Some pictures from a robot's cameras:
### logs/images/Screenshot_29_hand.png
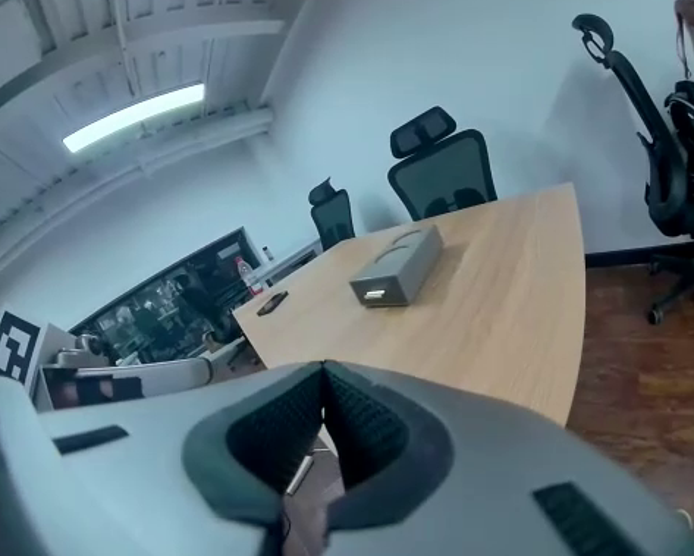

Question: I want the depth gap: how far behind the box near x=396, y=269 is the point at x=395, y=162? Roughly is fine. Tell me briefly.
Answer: 124 cm, approximately.

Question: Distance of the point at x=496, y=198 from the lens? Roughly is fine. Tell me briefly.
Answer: Estimated at 92 cm.

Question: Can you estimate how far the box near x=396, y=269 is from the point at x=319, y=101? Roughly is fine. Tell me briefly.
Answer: Somewhere around 212 cm.

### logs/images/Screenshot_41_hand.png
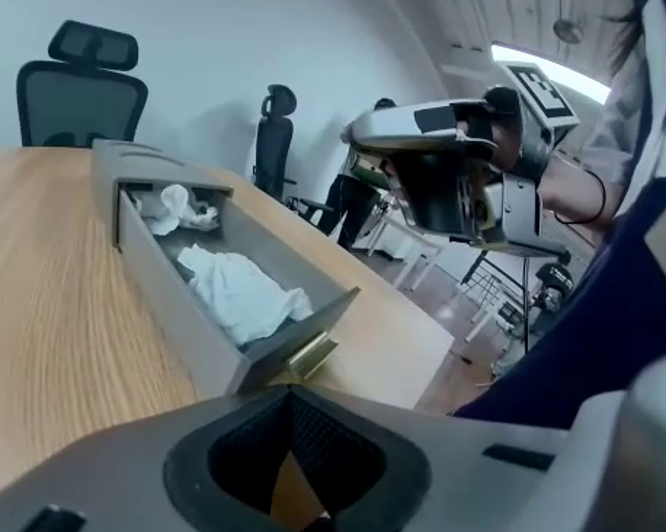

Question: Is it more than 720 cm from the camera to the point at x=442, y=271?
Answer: No.

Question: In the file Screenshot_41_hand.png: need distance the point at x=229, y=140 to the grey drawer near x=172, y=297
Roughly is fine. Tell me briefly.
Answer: roughly 157 cm

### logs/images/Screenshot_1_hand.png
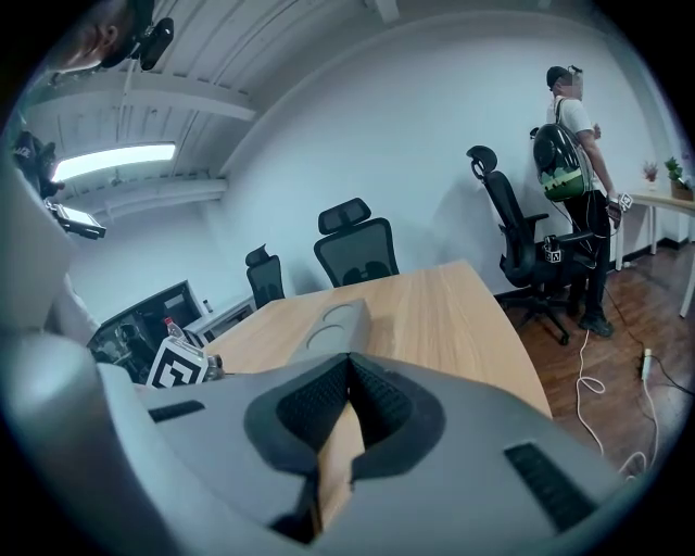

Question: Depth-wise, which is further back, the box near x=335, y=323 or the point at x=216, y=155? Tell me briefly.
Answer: Probably the point at x=216, y=155.

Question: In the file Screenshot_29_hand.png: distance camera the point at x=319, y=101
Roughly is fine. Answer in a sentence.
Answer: The depth is 170 cm.

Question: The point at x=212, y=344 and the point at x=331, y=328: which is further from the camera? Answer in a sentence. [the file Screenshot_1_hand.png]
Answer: The point at x=212, y=344, it's more distant.

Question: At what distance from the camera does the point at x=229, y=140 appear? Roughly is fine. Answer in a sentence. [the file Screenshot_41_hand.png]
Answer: That's 125 cm.

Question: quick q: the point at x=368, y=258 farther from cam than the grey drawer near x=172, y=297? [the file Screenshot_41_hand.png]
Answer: Yes.

